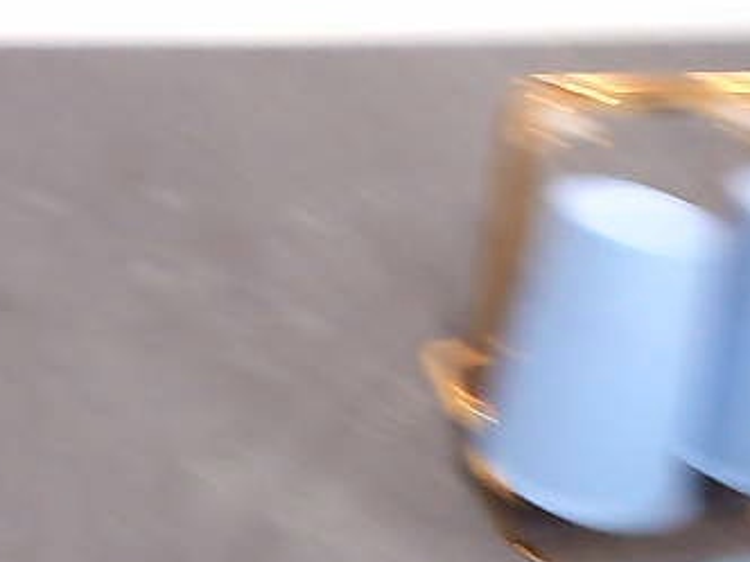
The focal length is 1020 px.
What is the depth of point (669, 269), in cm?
35.1
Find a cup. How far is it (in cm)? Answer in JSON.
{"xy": [611, 321], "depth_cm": 35.7}
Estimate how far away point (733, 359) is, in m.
0.40
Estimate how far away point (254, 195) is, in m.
0.61
